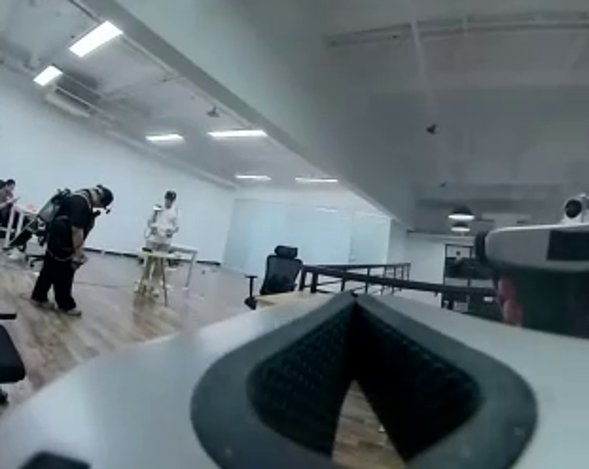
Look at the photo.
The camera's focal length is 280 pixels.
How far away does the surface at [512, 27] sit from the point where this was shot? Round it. about 1.8 m
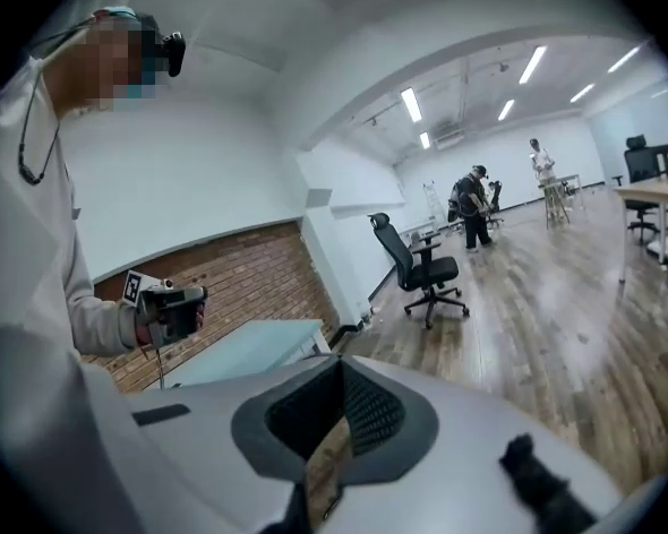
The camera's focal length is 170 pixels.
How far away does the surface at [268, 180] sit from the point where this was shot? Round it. about 1.6 m
